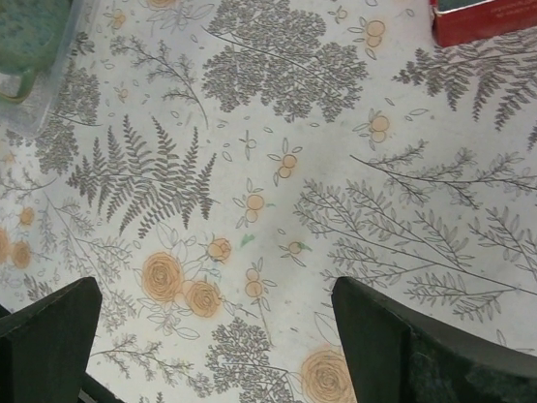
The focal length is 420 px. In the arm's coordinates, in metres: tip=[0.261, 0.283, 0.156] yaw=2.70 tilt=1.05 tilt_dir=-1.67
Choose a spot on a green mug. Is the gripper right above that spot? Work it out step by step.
Green mug: pixel (1, 31)
Going straight down, the gripper lands at: (327, 278)
Offset right in the image ≈ -0.233 m
Offset up in the image ≈ 0.195 m
Image right, in the arm's axes = (cos(yaw), sin(yaw)) = (cos(2.70), sin(2.70)) = (-0.904, 0.427)
Image up, in the arm's axes = (-sin(yaw), cos(yaw)) = (-0.427, -0.904)
Move = offset right × image right + offset up × image up = -0.233 × (-0.904, 0.427) + 0.195 × (-0.427, -0.904) = (0.127, -0.276) m
New position = tip + move = (0.261, 0.283) + (0.127, -0.276) = (0.388, 0.007) m
Length of the move = √(0.127² + (-0.276)²) = 0.304 m
Lined up (within 0.02 m)? 0.304 ≥ 0.02, so no
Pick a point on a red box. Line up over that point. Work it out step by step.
Red box: pixel (480, 21)
Going straight down, the gripper lands at: (327, 278)
Offset right in the image ≈ 0.090 m
Offset up in the image ≈ 0.132 m
Image right, in the arm's axes = (cos(yaw), sin(yaw)) = (cos(2.70), sin(2.70)) = (-0.904, 0.427)
Image up, in the arm's axes = (-sin(yaw), cos(yaw)) = (-0.427, -0.904)
Move = offset right × image right + offset up × image up = 0.090 × (-0.904, 0.427) + 0.132 × (-0.427, -0.904) = (-0.138, -0.081) m
New position = tip + move = (0.261, 0.283) + (-0.138, -0.081) = (0.123, 0.202) m
Length of the move = √((-0.138)² + (-0.081)²) = 0.160 m
Lined up to begin with (within 0.02 m)? 0.160 ≥ 0.02, so no
